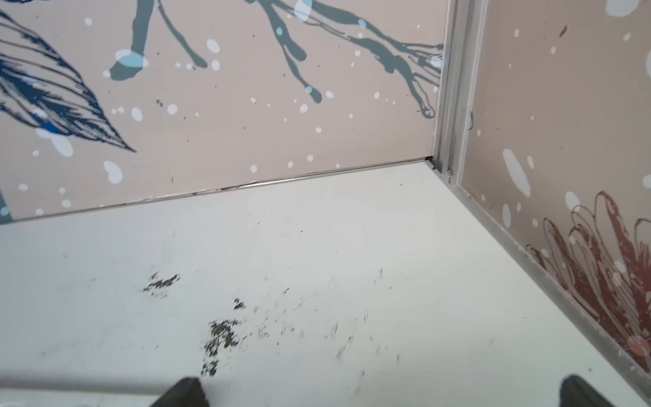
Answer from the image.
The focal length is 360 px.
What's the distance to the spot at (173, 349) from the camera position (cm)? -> 29.9
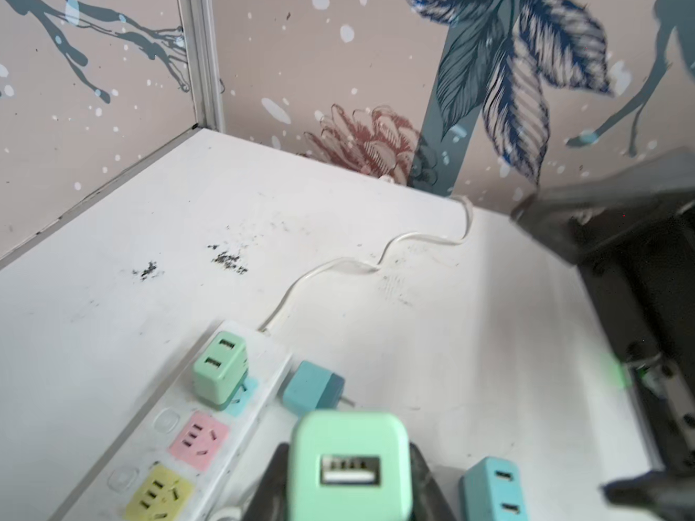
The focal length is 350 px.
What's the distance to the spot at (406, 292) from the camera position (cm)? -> 45.5
